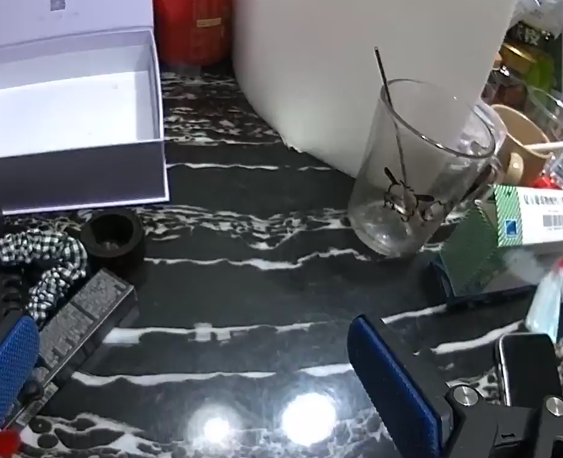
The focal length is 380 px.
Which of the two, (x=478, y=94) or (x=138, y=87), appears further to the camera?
(x=138, y=87)

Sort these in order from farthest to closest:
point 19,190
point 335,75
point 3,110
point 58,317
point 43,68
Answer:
point 43,68
point 3,110
point 335,75
point 19,190
point 58,317

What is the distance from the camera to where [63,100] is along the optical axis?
13.46 inches

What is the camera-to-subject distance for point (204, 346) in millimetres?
215

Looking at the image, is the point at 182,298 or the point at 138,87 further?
the point at 138,87

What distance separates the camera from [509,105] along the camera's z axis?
1.348 feet

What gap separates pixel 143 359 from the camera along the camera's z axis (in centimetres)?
20.1

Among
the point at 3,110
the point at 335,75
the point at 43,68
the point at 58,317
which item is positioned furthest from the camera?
the point at 43,68

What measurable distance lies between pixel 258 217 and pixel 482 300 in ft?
0.646

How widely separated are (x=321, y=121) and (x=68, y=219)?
22.7cm

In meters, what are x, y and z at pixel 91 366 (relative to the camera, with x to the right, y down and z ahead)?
(-0.107, 0.084, 0.189)

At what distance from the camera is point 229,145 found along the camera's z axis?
341 mm

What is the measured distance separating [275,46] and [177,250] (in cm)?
20.8

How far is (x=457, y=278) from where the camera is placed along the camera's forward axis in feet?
0.845

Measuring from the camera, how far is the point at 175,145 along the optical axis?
0.328m

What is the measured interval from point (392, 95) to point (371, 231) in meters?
0.100

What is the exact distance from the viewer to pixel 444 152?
0.657 ft

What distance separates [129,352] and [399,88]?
25.1 centimetres

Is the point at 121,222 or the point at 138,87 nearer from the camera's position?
the point at 121,222

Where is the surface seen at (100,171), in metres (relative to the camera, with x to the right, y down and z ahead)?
(-0.128, -0.040, 0.242)

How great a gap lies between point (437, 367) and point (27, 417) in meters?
0.258

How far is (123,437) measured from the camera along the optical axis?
16.9cm

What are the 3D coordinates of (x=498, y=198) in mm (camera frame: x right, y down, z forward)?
(147, -17, 220)
